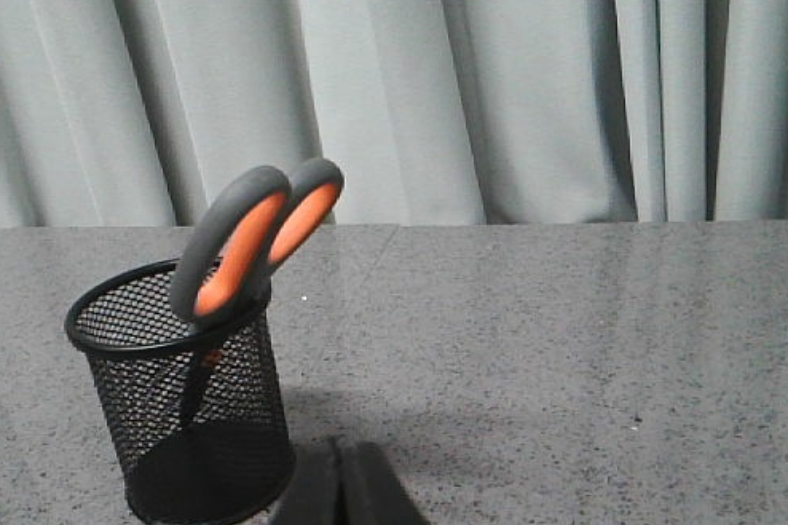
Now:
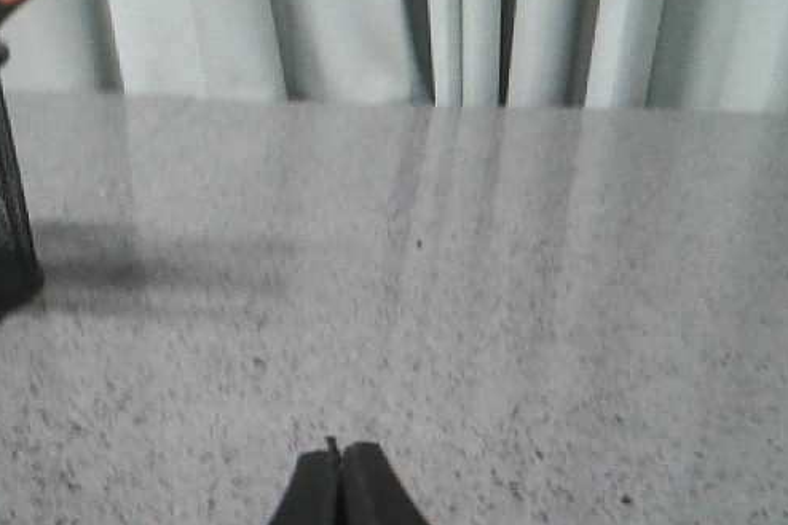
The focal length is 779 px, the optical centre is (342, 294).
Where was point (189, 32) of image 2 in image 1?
[393, 170]
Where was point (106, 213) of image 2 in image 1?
[337, 376]
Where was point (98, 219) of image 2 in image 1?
[331, 384]
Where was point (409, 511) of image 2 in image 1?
on the gripper
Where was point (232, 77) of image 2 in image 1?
[433, 206]
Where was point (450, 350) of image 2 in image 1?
out of view
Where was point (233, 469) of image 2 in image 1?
out of view
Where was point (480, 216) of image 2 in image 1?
[702, 376]
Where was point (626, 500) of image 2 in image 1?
out of view
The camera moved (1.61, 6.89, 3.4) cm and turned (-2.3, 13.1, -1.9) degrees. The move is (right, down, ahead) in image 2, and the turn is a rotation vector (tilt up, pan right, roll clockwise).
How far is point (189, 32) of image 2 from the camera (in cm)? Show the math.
In image 1: (393, 170)
Lens distortion: small
Corrected for the turn = (393, 170) rotated by (2.3, -13.1, 1.9) degrees = (218, 135)
Parallax in y = 135 − 32 = 103 px
Pixels from centre = 135 − 294 = -159 px
Depth = (focal length × move down − pixels from centre × move ahead) / parallax = (779 × 6.89 − (-159) × 3.4) / 103 = (5367.31 − (-540.6)) / 103 = 5907.91 / 103 = 57.4 cm
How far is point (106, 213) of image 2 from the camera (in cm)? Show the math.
In image 1: (337, 376)
Lens distortion: small
Corrected for the turn = (337, 376) rotated by (2.3, -13.1, 1.9) degrees = (153, 343)
Parallax in y = 343 − 213 = 130 px
Pixels from centre = 343 − 294 = 49 px
Depth = (focal length × move down − pixels from centre × move ahead) / parallax = (779 × 6.89 − 49 × 3.4) / 130 = (5367.31 − 166.6) / 130 = 5200.71 / 130 = 40.0 cm
